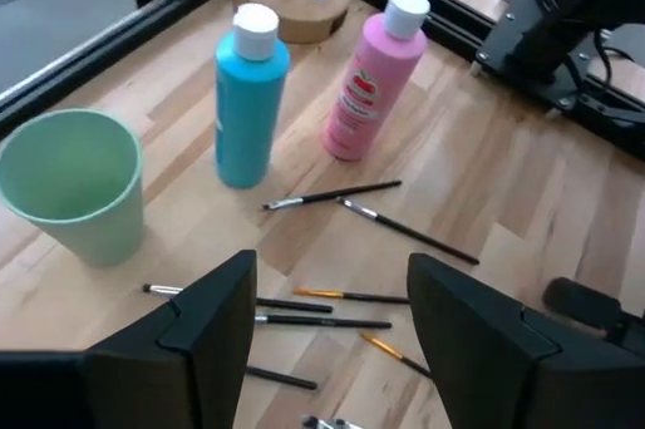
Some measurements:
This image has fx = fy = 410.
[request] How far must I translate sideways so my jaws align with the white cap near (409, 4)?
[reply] 6.7 centimeters right
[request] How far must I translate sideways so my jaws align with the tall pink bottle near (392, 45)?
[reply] 5.9 centimeters right
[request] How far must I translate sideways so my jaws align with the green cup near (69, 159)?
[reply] 16.8 centimeters left
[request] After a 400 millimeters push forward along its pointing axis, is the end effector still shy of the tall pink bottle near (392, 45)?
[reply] Nope
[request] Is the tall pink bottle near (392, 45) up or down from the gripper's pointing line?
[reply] Up
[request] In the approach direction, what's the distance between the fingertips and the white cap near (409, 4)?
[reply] 21.4 centimeters
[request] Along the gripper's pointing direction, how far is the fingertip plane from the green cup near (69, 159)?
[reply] 17.8 centimeters
